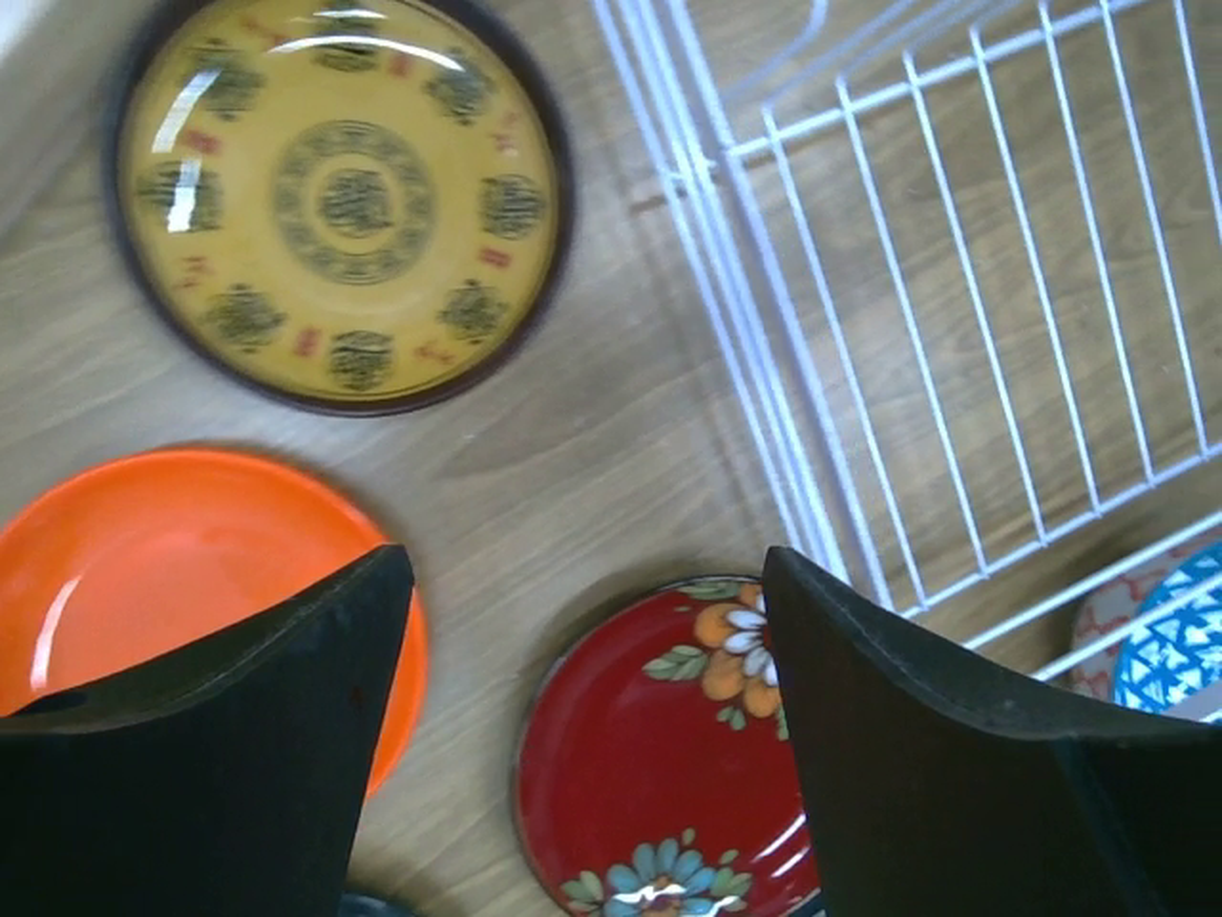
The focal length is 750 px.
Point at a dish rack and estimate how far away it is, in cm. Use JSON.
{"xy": [860, 119], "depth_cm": 29.6}
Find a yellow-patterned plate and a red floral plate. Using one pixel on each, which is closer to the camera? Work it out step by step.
Yellow-patterned plate: at (340, 172), depth ≈ 25.7 cm
Red floral plate: at (655, 793), depth ≈ 30.8 cm
Compare the depths: 25.7 < 30.8
Answer: yellow-patterned plate
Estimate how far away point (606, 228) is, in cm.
28.2
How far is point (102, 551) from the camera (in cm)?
25.6
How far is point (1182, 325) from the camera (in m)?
0.34
